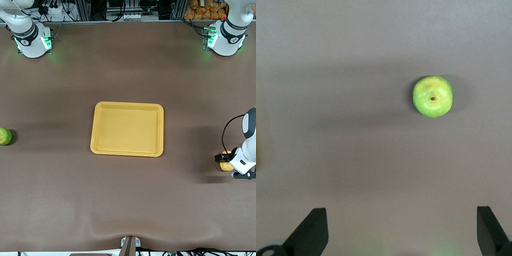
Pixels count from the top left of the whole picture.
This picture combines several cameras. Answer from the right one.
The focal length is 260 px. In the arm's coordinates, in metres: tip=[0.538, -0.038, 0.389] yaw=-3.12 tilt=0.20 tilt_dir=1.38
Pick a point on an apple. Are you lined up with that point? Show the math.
Apple: at (432, 96)
Where the gripper would land: (418, 96)
Gap right in the image ≈ 0.027 m
Gap up in the image ≈ 0.000 m
Image right, in the arm's axes = (cos(yaw), sin(yaw)) = (cos(-3.12), sin(-3.12)) = (-1.000, -0.022)
Image up, in the arm's axes = (-sin(yaw), cos(yaw)) = (0.022, -1.000)
Move = gap right × image right + gap up × image up = 0.027 × (-1.000, -0.022) + 0.000 × (0.022, -1.000) = (-0.027, -0.001) m
New position = tip + move = (0.538, -0.038) + (-0.027, -0.001) = (0.511, -0.039) m
Length of the move = √((-0.027)² + (-0.001)²) = 0.027 m
Lined up (within 0.02 m)? 0.027 ≥ 0.02, so no
